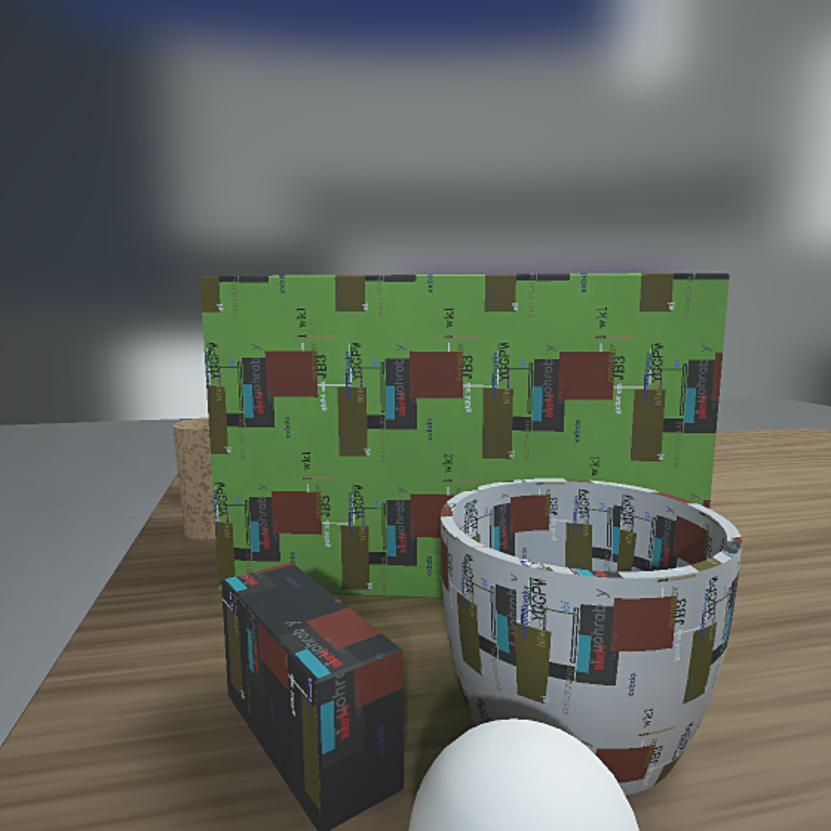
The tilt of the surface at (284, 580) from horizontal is 0 degrees.
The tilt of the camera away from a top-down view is 80 degrees.
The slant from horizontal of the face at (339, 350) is 90 degrees.
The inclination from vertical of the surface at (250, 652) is 0 degrees.
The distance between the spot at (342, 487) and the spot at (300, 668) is 146 millimetres.
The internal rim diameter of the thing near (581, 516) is 92 millimetres.
